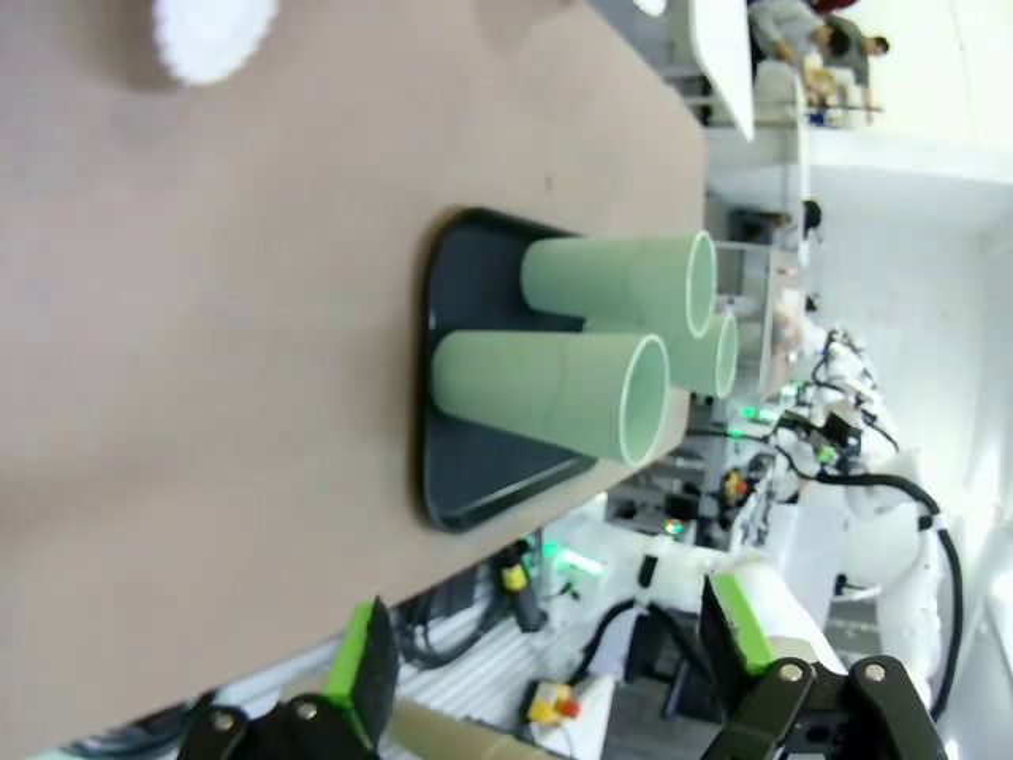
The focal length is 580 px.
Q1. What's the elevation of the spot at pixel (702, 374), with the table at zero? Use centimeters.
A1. 14.2

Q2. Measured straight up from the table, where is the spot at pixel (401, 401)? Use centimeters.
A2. 0.0

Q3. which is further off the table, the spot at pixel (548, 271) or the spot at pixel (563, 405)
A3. spot at pixel (563, 405)

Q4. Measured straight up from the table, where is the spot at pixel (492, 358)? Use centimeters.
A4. 5.7

